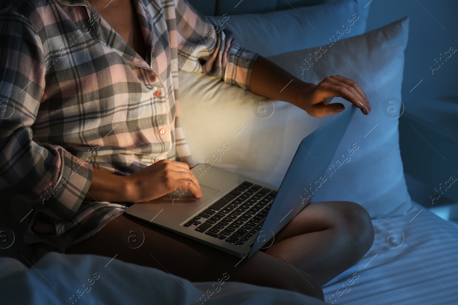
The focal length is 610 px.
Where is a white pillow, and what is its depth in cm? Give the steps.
Pixel: (293, 124)
Opposite edges: (180, 123), (397, 123)
Size in pixels = 397 - 180 = 217 px
Real size ~ 47.7 cm
Depth = focal length * real size / size in pixels = 610 * 47.7 / 217 = 134.1 cm
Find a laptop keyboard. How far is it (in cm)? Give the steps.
Pixel: (236, 213)
Opposite edges: (197, 231), (276, 193)
Size in pixels = sqrt((276 - 197)**2 + (231 - 193)**2) = 88 px
Real size ~ 16.1 cm
Depth = focal length * real size / size in pixels = 610 * 16.1 / 88 = 111.6 cm
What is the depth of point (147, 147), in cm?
121.1
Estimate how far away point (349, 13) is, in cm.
167.0
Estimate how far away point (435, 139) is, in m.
1.539
